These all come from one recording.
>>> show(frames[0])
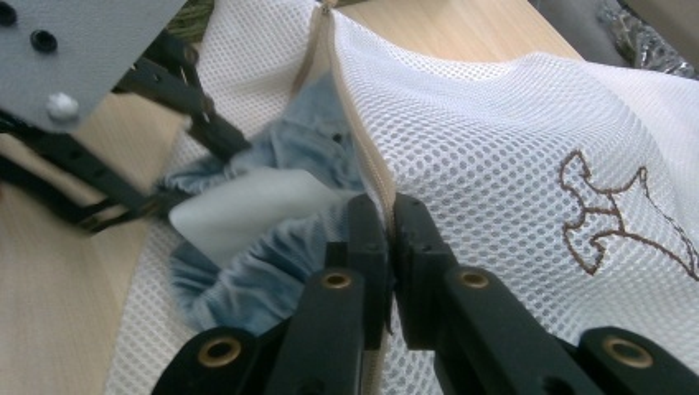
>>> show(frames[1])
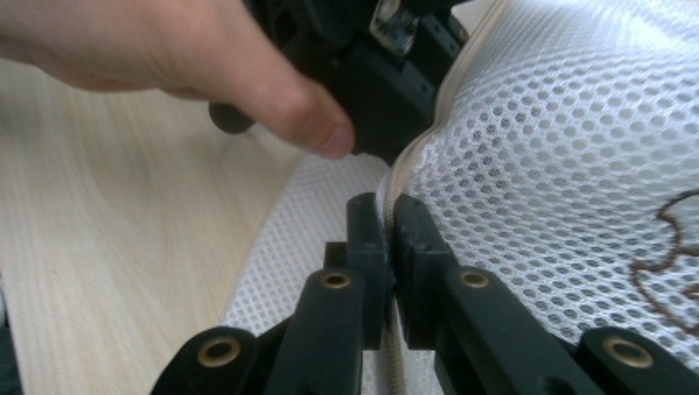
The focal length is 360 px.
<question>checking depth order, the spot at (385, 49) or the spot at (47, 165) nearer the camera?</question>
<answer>The spot at (385, 49)</answer>
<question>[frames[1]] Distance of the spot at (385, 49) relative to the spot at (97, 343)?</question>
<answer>17.6 centimetres</answer>
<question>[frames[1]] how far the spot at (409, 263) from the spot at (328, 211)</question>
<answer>11.0 centimetres</answer>
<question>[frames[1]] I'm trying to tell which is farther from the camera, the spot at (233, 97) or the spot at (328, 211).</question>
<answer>The spot at (328, 211)</answer>
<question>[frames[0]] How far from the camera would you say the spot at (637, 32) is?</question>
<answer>160.0 centimetres</answer>
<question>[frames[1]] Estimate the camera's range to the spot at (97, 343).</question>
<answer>16.1 centimetres</answer>
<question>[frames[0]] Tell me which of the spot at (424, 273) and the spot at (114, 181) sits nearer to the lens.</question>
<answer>The spot at (424, 273)</answer>
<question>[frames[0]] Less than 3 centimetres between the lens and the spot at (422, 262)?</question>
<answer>Nope</answer>
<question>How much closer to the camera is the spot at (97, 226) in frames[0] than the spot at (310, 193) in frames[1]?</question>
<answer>4.2 centimetres</answer>
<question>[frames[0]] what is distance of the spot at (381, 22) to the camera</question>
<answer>32.0 centimetres</answer>
